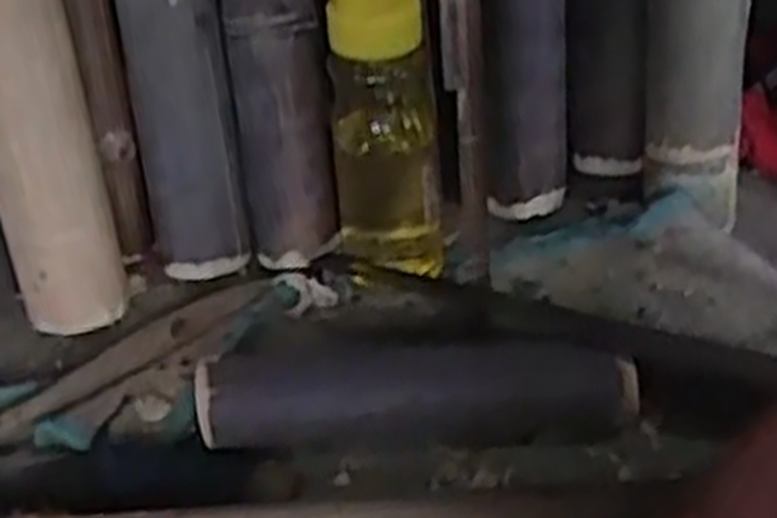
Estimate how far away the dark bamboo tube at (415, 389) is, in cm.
74.4
